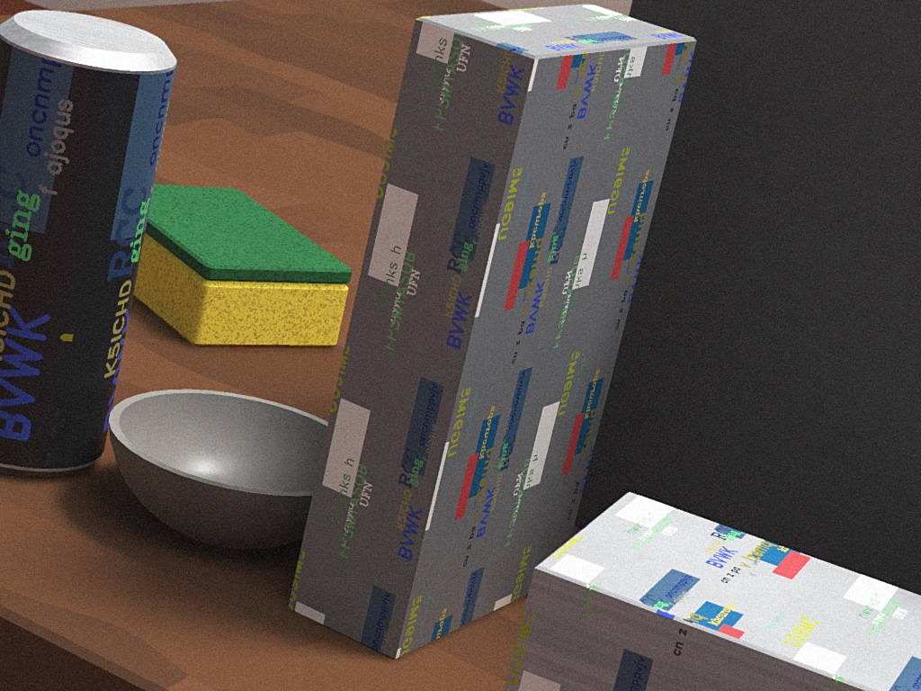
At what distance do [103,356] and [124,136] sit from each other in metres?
0.070

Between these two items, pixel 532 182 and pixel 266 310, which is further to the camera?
pixel 266 310

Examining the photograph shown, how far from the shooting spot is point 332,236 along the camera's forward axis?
106.6 cm

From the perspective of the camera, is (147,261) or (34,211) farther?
(147,261)

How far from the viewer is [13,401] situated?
28.68 inches

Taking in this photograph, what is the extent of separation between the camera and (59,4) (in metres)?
4.860

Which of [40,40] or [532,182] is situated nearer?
[532,182]

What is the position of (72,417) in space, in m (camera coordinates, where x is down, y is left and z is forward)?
(0.022, 0.117, 0.736)

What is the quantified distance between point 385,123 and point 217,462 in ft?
1.813

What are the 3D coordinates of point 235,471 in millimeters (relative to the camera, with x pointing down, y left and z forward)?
(39, 70, 763)

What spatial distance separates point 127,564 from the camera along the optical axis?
2.291 feet

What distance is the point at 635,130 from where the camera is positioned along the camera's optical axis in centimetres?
69.1

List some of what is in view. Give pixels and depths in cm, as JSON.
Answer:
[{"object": "sponge", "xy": [236, 273], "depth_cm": 88.3}, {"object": "can", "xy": [71, 225], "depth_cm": 71.3}]

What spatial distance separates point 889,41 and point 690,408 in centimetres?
13.5

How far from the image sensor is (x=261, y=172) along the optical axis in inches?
44.97

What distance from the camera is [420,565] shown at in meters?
0.669

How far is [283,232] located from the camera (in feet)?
3.075

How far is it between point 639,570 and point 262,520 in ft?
0.479
